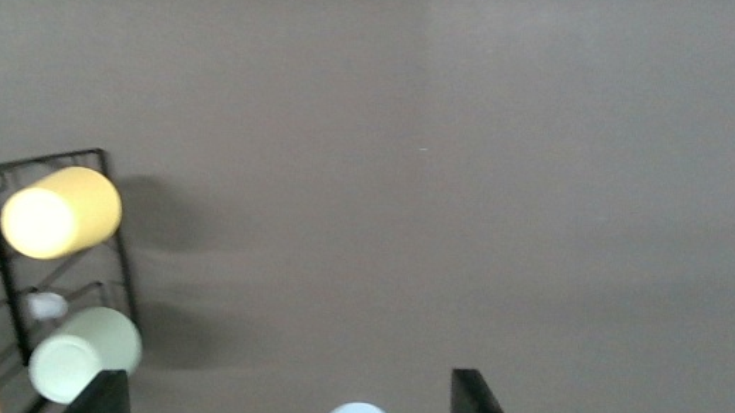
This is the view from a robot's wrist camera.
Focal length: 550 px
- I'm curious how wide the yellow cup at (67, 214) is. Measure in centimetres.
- Maybe 6.9 centimetres.
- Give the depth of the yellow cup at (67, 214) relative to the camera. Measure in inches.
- About 17.9 inches.
